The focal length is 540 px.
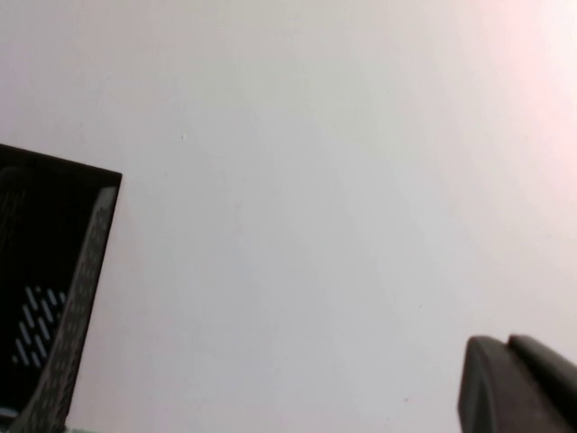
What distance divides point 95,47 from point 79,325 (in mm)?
254

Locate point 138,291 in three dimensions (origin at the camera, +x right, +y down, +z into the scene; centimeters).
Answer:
(-13.7, 6.6, 52.3)

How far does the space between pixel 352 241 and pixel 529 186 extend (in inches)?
7.29

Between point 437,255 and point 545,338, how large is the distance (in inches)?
5.66

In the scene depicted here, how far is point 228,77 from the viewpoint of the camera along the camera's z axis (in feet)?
1.702

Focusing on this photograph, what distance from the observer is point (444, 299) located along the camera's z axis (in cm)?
55.2

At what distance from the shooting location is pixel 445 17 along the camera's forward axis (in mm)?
528

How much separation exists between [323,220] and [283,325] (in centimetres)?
11.1

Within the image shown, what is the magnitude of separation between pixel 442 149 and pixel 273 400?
30.1cm

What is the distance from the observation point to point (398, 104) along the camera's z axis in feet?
1.745

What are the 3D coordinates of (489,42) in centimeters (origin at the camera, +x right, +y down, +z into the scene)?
(20.1, -17.5, 53.3)

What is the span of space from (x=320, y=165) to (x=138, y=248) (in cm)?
19.2

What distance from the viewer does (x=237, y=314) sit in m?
0.533

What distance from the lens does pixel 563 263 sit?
558mm

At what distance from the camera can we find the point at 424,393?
0.558 meters

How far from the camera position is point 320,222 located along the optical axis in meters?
0.537

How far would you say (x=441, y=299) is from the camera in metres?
0.551

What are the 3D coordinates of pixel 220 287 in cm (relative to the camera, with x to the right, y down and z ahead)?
(-5.9, 6.2, 52.9)
